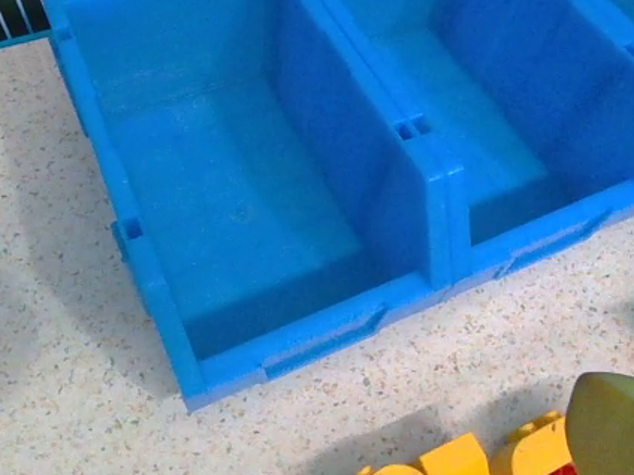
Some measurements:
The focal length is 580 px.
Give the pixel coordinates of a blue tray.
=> column 305, row 42
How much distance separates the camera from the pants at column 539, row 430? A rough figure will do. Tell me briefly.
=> I don't see the pants anywhere in the frame.
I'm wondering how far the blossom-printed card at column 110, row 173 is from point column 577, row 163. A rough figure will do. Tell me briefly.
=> This photo doesn't show any blossom-printed card.
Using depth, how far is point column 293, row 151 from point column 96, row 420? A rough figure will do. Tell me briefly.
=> Around 22 cm, point to point.
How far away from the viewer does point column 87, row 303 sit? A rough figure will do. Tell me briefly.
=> 35 cm or so.
